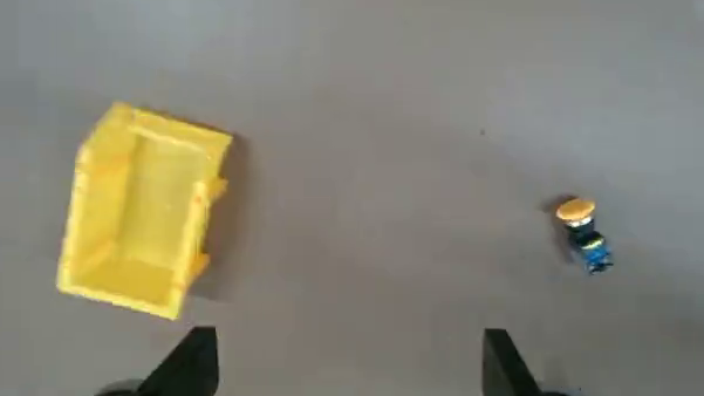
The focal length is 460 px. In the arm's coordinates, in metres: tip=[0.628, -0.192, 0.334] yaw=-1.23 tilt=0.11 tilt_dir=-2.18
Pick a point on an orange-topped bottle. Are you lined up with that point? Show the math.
Orange-topped bottle: pixel (579, 233)
Spot straight below the gripper: (354, 169)
Gap right in the image: about 0.238 m
Gap up in the image: about -0.068 m
Image right, in the arm's axes = (cos(yaw), sin(yaw)) = (cos(-1.23), sin(-1.23)) = (0.334, -0.942)
Image up, in the arm's axes = (-sin(yaw), cos(yaw)) = (0.942, 0.334)
Move = gap right * image right + gap up * image up = 0.238 * (0.334, -0.942) + (-0.068) * (0.942, 0.334) = (0.015, -0.247) m
New position = tip + move = (0.628, -0.192) + (0.015, -0.247) = (0.643, -0.439) m
Distance to move = sqrt(0.015^2 + (-0.247)^2) = 0.247 m
Lined up (within 0.02 m)? 0.247 >= 0.02, so no
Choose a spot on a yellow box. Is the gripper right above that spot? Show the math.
Yellow box: pixel (139, 211)
Spot straight below the gripper: (354, 169)
Gap right in the image: about -0.229 m
Gap up in the image: about -0.043 m
Image right, in the arm's axes = (cos(yaw), sin(yaw)) = (cos(-1.23), sin(-1.23)) = (0.334, -0.942)
Image up, in the arm's axes = (-sin(yaw), cos(yaw)) = (0.942, 0.334)
Move = gap right * image right + gap up * image up = -0.229 * (0.334, -0.942) + (-0.043) * (0.942, 0.334) = (-0.117, 0.201) m
New position = tip + move = (0.628, -0.192) + (-0.117, 0.201) = (0.511, 0.009) m
Distance to move = sqrt((-0.117)^2 + 0.201^2) = 0.233 m
Lined up (within 0.02 m)? 0.233 >= 0.02, so no
